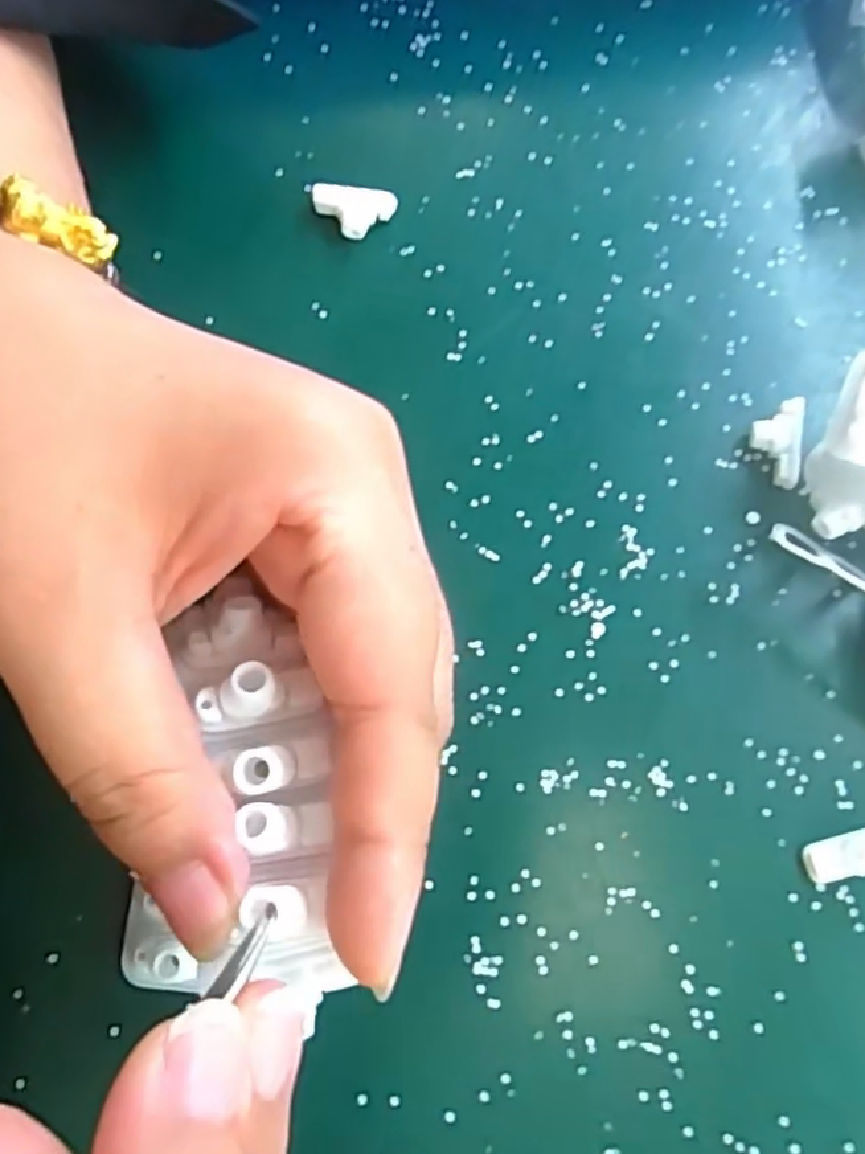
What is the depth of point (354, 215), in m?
0.228
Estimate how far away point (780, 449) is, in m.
0.209
